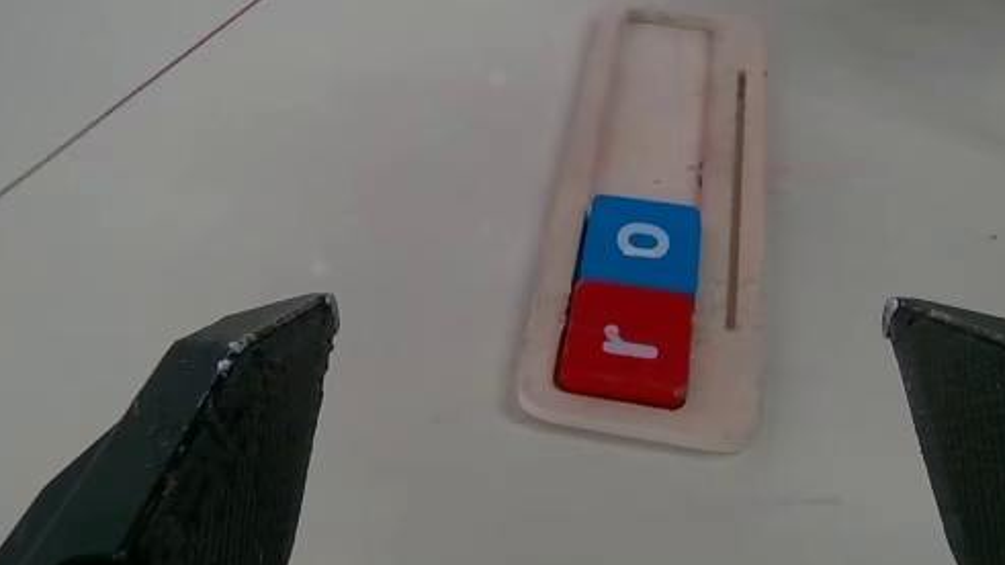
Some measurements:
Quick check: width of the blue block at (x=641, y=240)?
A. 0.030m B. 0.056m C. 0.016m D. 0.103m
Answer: A
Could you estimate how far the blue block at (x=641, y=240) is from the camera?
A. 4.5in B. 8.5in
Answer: B
